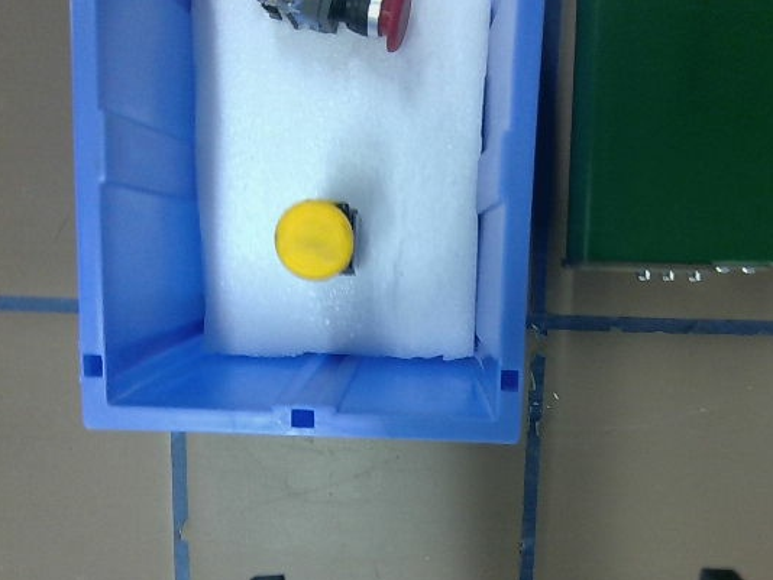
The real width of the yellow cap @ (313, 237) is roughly 1.5 inches.
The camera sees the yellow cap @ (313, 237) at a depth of 12.9 inches.
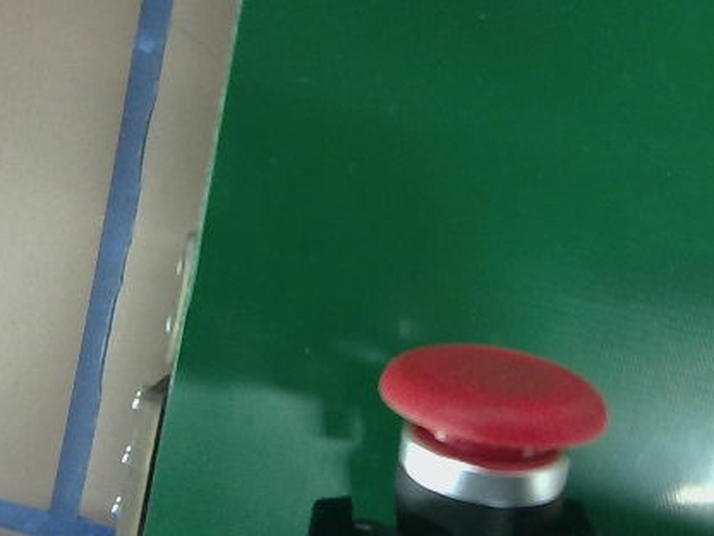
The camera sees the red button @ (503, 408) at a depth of 5.3 inches.
